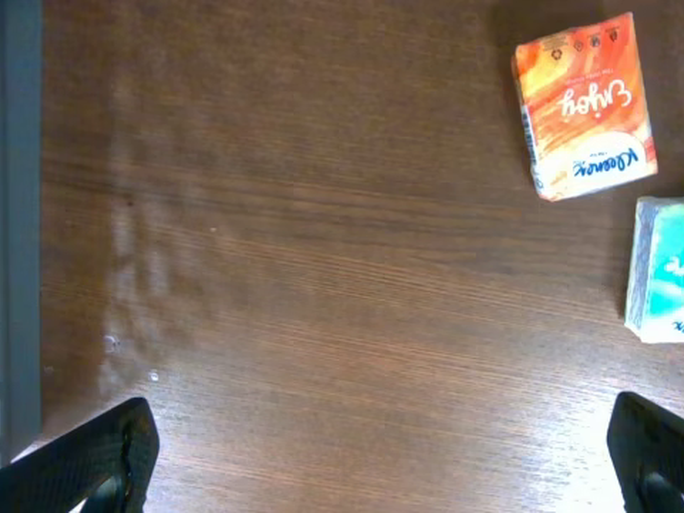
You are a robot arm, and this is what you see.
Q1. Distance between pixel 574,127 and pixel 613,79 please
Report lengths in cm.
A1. 2.6cm

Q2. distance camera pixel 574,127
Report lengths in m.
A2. 0.207m

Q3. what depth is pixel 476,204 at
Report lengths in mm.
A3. 251mm

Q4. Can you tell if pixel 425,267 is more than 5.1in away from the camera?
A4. Yes

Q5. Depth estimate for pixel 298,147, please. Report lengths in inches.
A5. 10.3in

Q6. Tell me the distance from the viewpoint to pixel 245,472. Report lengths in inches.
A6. 12.6in

